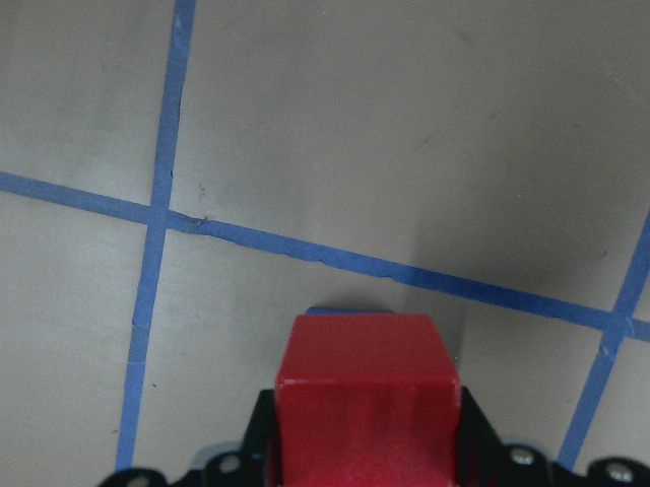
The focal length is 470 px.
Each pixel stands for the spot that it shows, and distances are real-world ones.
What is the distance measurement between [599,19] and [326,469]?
21.5cm

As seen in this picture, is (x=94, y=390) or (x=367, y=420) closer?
(x=367, y=420)

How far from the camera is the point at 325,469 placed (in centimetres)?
13.0

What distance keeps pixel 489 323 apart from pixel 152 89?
0.204m

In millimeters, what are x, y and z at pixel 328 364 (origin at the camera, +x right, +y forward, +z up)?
(-1, 135, -36)

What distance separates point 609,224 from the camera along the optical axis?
0.223 meters

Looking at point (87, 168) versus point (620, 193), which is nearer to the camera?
point (620, 193)

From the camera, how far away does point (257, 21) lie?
21.9 centimetres

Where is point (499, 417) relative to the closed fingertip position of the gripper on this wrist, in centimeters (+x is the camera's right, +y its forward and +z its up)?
(7.8, 8.9, -3.4)

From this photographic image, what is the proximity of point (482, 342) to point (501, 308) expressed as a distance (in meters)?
0.020

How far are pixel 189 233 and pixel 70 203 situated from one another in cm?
6.5

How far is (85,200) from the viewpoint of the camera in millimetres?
245

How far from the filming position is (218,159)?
23.4cm

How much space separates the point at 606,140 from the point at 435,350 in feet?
0.475

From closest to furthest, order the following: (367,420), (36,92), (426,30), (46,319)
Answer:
(367,420)
(426,30)
(36,92)
(46,319)

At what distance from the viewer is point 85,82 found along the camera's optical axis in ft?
0.762

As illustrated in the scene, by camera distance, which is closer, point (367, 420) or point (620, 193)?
point (367, 420)

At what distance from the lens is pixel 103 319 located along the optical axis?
25.8cm

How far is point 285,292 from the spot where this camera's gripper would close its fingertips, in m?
0.098

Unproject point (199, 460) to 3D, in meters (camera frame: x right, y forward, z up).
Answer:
(-0.076, 0.270, -0.127)

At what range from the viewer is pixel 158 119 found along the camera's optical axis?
0.233 m

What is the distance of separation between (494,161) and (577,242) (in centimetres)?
5.7

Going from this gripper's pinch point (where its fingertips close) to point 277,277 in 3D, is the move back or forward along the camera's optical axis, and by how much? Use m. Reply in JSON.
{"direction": "forward", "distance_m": 0.084}

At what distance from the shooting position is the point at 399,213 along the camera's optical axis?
9.11 inches

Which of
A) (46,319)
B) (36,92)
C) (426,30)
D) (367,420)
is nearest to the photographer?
(367,420)

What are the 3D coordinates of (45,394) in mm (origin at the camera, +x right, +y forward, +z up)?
(-166, 271, -89)

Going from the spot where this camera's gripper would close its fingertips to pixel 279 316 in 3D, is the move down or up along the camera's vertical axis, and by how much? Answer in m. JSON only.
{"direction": "up", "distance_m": 0.020}
